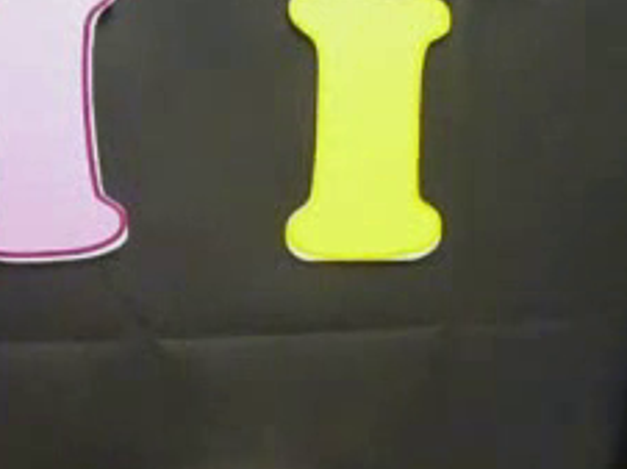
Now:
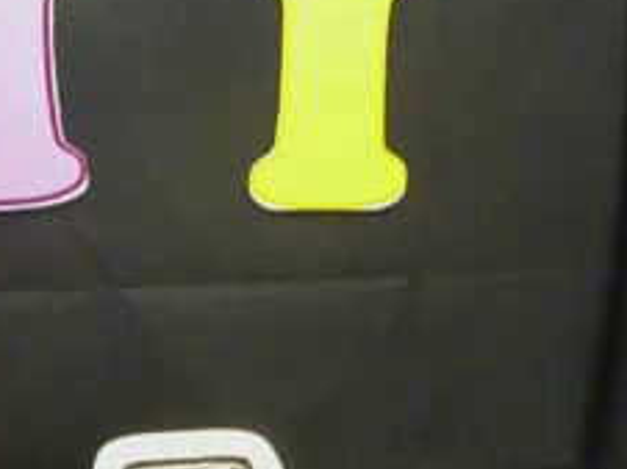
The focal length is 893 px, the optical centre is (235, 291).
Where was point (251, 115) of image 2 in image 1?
[287, 166]
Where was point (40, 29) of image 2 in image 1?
[79, 81]
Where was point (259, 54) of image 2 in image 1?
[295, 105]
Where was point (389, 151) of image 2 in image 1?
[423, 200]
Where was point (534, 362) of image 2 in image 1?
[568, 406]
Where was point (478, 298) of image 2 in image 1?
[513, 343]
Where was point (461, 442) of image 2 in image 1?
out of view
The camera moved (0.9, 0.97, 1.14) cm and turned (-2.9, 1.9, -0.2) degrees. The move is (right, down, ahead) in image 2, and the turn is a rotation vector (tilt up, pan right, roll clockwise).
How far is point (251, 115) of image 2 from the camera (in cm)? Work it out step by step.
Match in image 1: (287, 166)
Lens distortion: too large to triangulate
Depth by eye ≈ 85.2 cm
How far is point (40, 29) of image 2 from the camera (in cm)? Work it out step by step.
Match in image 1: (79, 81)
Lens distortion: too large to triangulate
Depth by eye ≈ 78.3 cm
